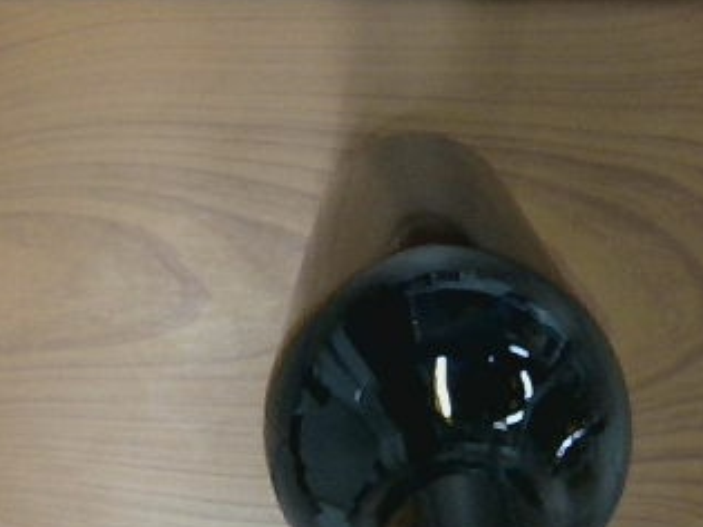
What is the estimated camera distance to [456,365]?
0.611 feet

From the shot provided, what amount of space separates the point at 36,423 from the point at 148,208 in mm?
92

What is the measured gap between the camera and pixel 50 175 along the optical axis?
381 millimetres

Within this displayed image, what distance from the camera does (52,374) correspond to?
390 mm

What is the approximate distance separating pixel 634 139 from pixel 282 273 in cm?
13.7

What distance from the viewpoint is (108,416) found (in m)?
0.39

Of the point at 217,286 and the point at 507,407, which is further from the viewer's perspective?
the point at 217,286

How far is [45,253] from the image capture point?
1.261 feet

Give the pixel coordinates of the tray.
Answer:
(123, 181)

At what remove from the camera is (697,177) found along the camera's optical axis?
0.37 m

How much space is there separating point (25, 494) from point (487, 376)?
266 millimetres

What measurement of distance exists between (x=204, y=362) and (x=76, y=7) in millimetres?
136

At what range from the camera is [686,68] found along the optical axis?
1.197 ft

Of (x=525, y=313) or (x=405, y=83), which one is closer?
(x=525, y=313)

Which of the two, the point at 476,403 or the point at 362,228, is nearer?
the point at 476,403

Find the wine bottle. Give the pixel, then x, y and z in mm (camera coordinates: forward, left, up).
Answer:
[447,407], at (182, -17, -26)

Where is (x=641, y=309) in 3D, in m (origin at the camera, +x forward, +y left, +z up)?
(0.376, -0.107, -0.017)

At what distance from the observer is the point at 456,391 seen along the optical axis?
184mm

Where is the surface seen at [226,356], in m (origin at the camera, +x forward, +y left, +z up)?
(0.386, 0.046, -0.034)
